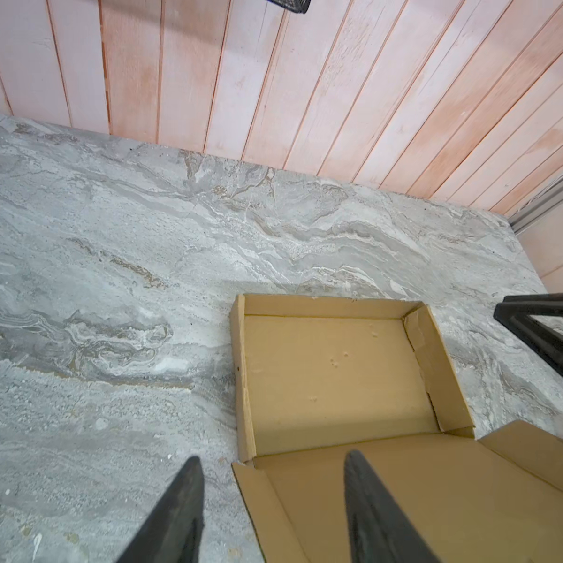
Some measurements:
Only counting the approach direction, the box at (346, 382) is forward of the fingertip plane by 25 cm.
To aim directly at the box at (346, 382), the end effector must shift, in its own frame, down.
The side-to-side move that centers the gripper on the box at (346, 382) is 10 cm right.
